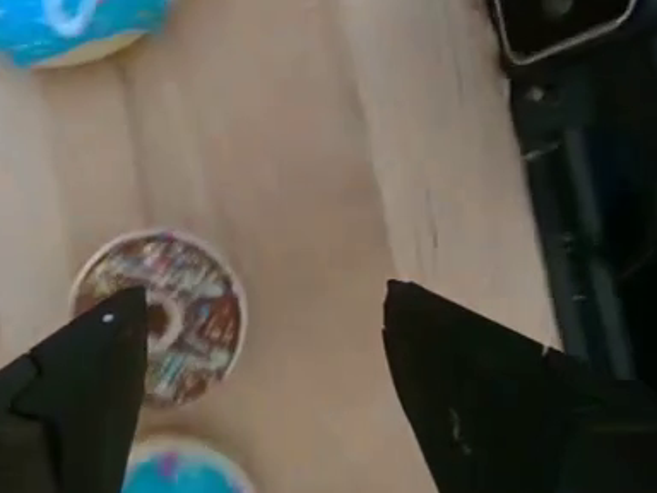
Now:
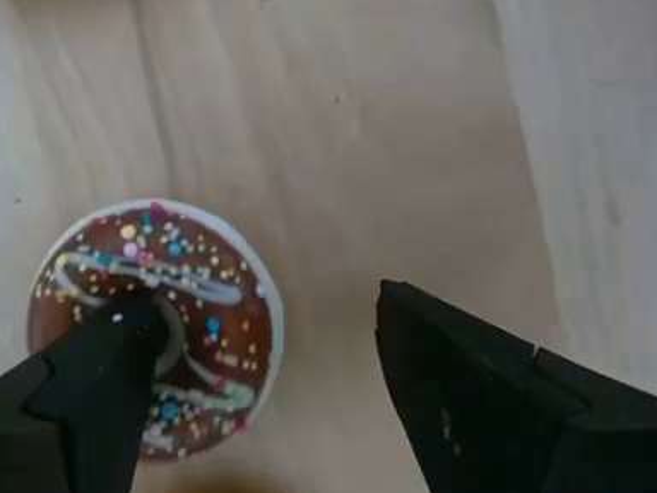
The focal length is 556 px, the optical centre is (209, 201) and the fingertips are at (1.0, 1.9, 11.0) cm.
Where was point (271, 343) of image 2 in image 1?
[240, 322]
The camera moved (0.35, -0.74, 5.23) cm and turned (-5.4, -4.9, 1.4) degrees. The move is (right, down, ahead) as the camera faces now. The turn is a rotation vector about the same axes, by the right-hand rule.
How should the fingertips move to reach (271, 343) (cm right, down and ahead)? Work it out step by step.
In image 1: (240, 322)
Lens distortion: small
Without the rotation = (240, 322) rotated by (5.4, 4.9, -1.4) degrees = (290, 267)
Parallax in y = 267 - 343 = -76 px
Pixels from centre = 267 - 201 = 66 px
Depth = (focal length * move down - pixels from centre * move ahead) / parallax = (556 * (-0.74) - 66 * 5.23) / (-76) = (-411.44 - 345.18) / (-76) = -756.62 / (-76) = 10.0 cm
Right of the camera = (x - centre x) * depth / focal length = (271 - 209) * 10.0 / 556 = 1.1 cm
Down from the camera = (y - centre y) * depth / focal length = (343 - 201) * 10.0 / 556 = 2.6 cm
Offset = (right, down, depth) - fingertips = (1.1, 2.6, 10.0) - (1.0, 1.9, 11.0) = (0.1, 0.7, -1.0) cm
Between the fingers? yes
